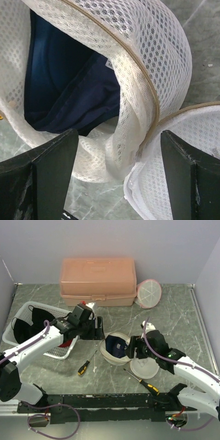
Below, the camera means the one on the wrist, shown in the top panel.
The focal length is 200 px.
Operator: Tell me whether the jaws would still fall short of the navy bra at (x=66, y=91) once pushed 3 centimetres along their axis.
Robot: Yes
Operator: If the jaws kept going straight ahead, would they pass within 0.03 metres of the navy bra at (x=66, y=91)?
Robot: No
